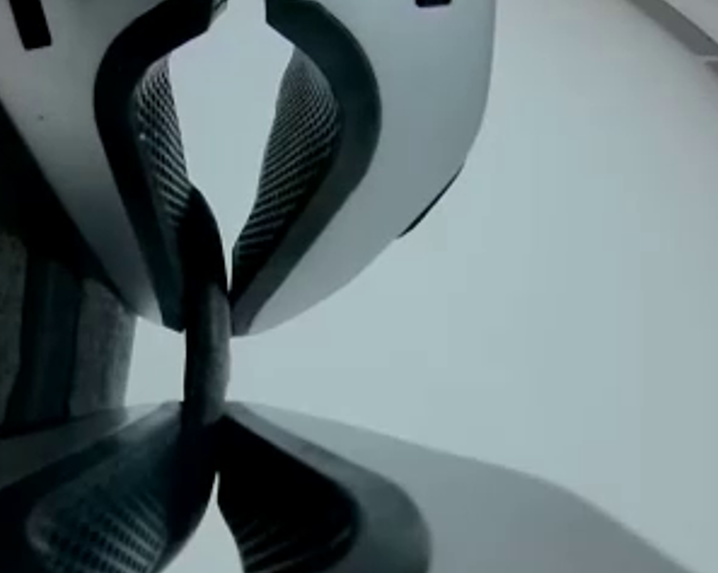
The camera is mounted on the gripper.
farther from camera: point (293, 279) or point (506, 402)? Point (506, 402)
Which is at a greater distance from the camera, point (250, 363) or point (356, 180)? Point (250, 363)
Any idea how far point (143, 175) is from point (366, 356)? 38.3 centimetres
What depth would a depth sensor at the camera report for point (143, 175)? 7.4 centimetres
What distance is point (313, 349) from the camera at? 43.1 centimetres
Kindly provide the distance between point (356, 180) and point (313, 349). 36.2 centimetres
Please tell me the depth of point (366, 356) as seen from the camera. 43.7 centimetres
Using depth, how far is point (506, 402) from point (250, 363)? 29.2 centimetres
